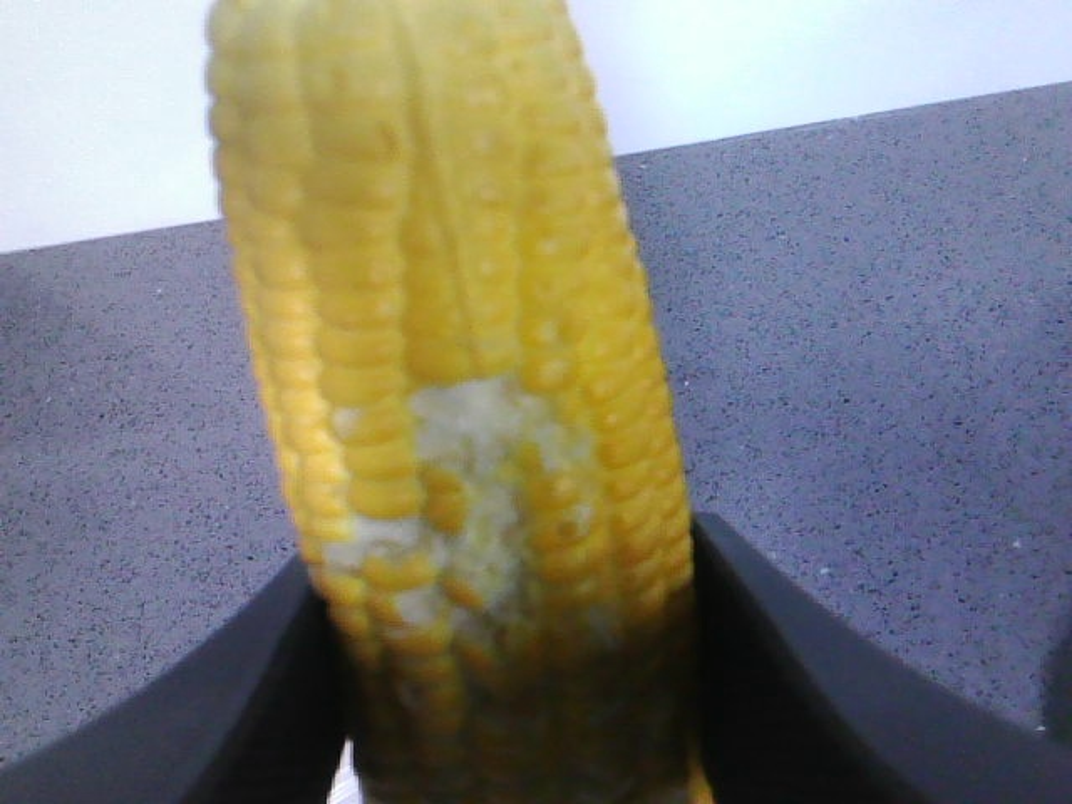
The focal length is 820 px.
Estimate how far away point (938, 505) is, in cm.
40.1
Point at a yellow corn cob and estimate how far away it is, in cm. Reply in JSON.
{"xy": [441, 275], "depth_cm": 8.5}
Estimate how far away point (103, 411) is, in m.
0.497
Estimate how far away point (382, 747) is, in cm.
10.0
